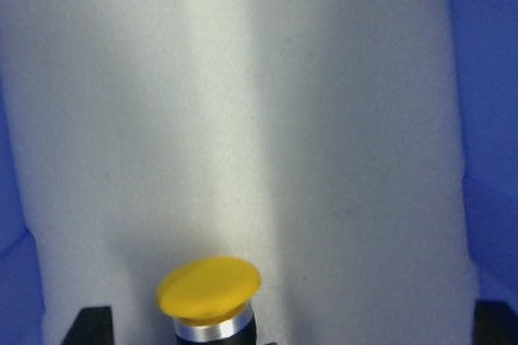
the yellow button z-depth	21.6 centimeters
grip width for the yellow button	3.7 centimeters
